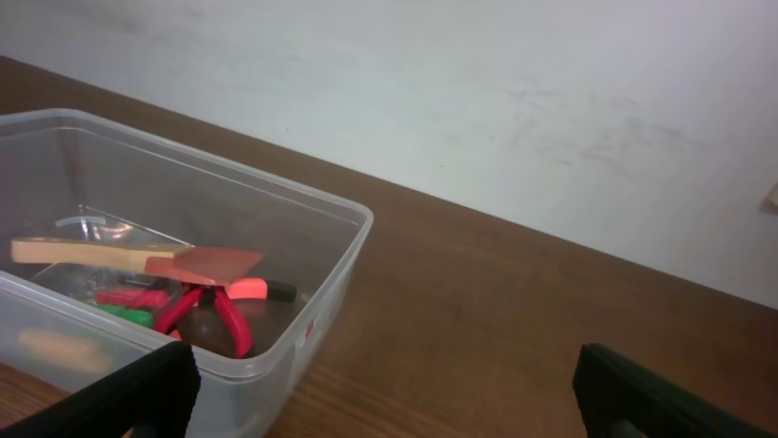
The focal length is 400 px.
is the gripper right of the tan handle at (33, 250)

yes

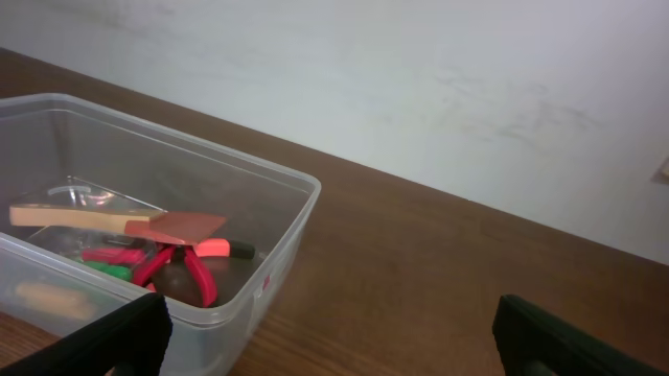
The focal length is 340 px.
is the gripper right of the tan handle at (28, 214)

yes

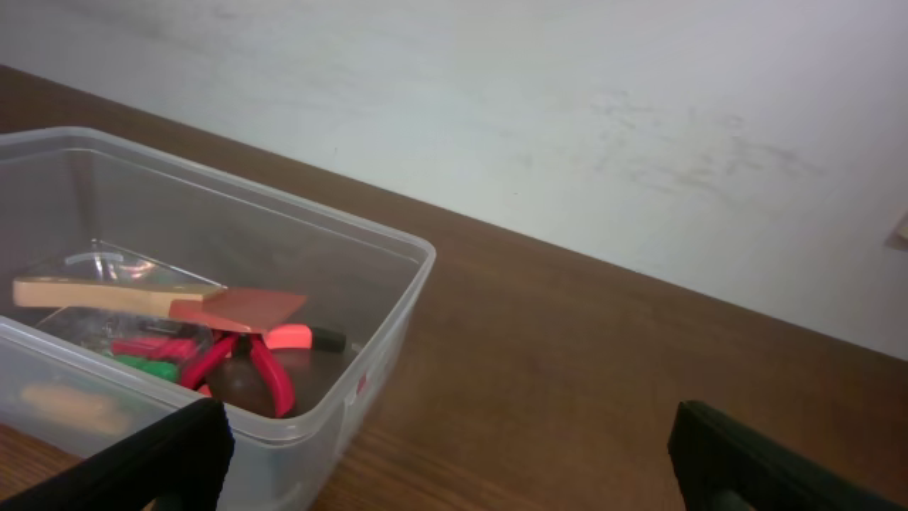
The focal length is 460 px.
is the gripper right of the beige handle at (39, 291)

yes

